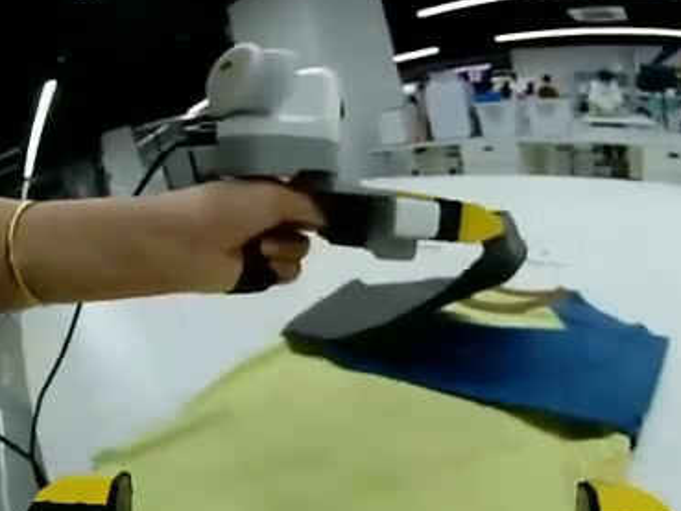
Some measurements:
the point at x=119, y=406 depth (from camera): 352 mm
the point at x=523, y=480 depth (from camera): 184 mm
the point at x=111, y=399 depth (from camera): 366 mm
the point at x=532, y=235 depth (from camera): 562 mm
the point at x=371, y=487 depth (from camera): 211 mm
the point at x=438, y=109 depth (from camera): 2450 mm
